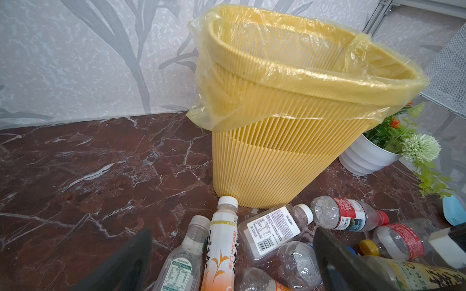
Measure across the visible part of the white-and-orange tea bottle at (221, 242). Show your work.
Real size ≈ 4.9 cm
Endpoints: (207, 242), (237, 244)
Size in pixels = √((237 − 207)² + (244 − 242)²) = 30 px
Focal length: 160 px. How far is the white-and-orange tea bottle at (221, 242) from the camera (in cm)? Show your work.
Distance from the camera = focal length × real size / size in pixels = 160 × 4.9 / 30 = 26.1 cm
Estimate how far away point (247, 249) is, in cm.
28.3
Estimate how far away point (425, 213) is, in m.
0.43
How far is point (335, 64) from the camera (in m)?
0.30
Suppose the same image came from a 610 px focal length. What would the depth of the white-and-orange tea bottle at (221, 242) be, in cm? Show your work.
Distance from the camera = focal length × real size / size in pixels = 610 × 4.9 / 30 = 99.6 cm
